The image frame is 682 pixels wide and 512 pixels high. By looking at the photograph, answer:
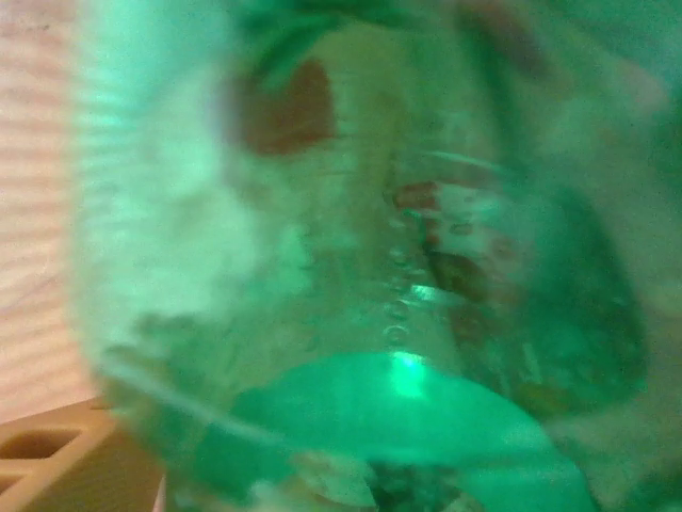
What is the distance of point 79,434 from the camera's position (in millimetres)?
70

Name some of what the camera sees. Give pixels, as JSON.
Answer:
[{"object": "blurred green bottle", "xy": [405, 319]}]
